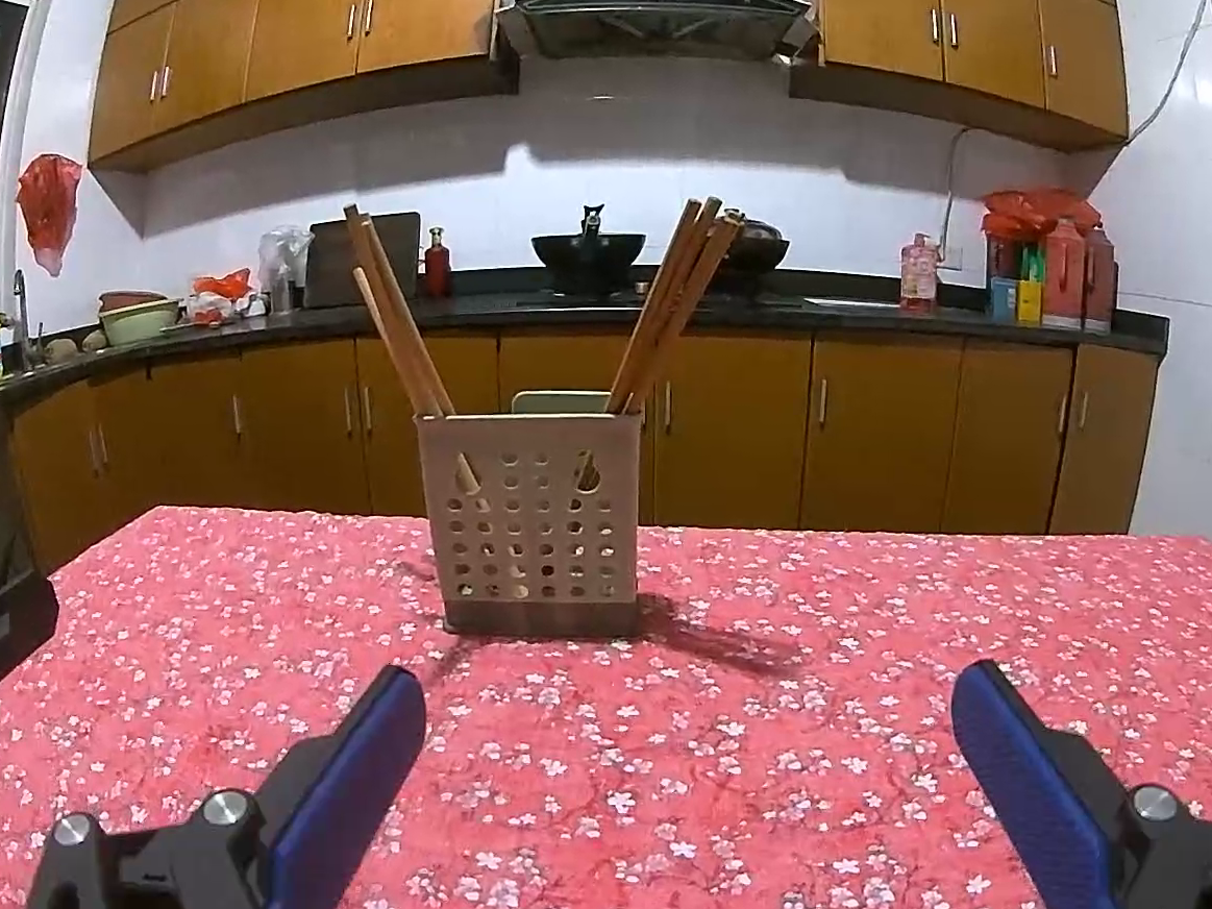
Depth estimate for the chopstick near (x=690, y=235), please.
A. 302 millimeters
B. 171 millimeters
Answer:
A
Measure the width of the perforated beige utensil holder near (x=534, y=555) from the image.
A. 128 millimeters
B. 41 millimeters
C. 226 millimeters
D. 72 millimeters
Answer:
A
distance camera the perforated beige utensil holder near (x=534, y=555)
A. 240 millimeters
B. 151 millimeters
C. 383 millimeters
D. 611 millimeters
Answer:
C
